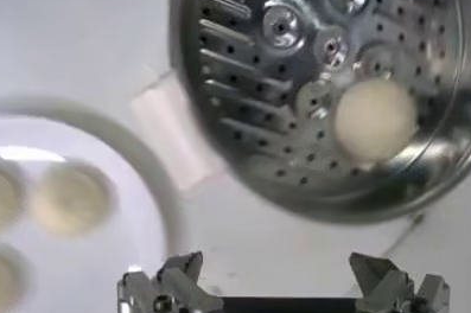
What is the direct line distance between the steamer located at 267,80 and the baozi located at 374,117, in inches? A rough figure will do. 4 in.
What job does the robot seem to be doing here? It seems to be moving pale round buns between a plate and a metal steamer.
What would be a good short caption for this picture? Robot gripper in a kitchen scene
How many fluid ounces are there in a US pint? There are 16 US fluid ounces in a US pint.
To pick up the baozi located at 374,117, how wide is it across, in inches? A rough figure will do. 3 in.
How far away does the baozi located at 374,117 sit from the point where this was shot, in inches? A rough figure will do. 14 in.
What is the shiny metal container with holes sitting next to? It is next to a white plate.
